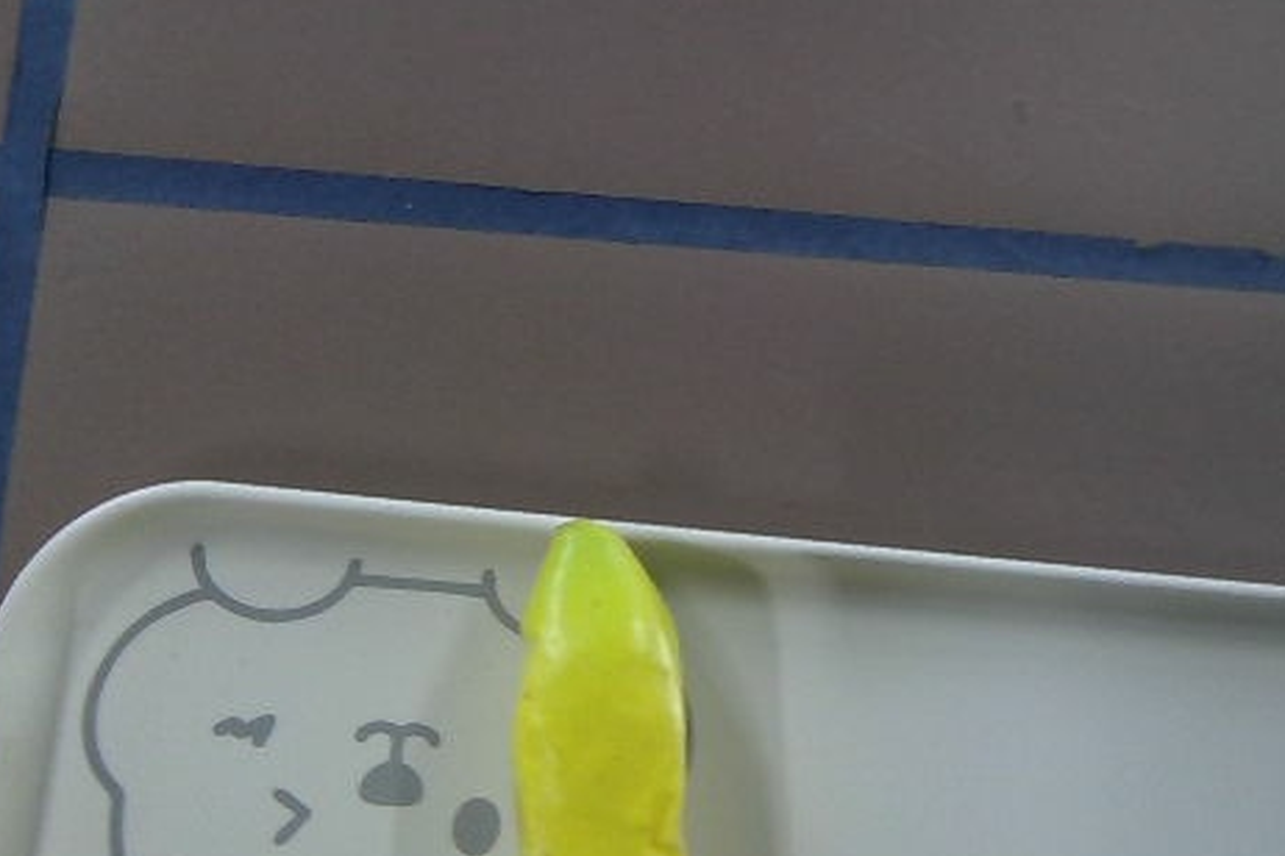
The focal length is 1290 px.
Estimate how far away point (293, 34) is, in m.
0.270
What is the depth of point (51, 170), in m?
0.258
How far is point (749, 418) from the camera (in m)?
0.272
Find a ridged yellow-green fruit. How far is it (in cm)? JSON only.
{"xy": [602, 704], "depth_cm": 22.6}
